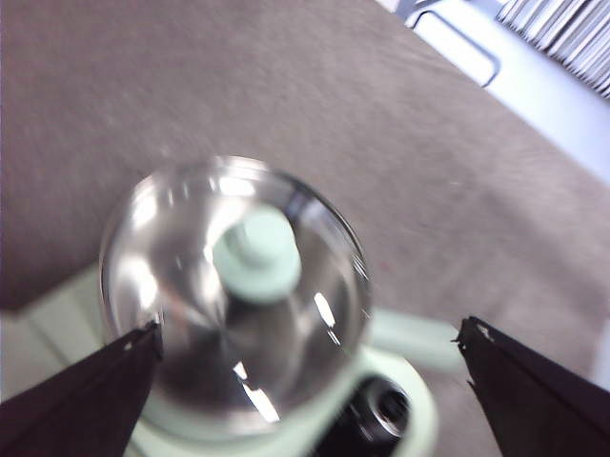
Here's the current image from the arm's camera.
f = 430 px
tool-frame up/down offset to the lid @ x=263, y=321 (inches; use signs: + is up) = -2.3
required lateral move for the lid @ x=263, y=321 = left
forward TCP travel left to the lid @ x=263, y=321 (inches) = 3.8
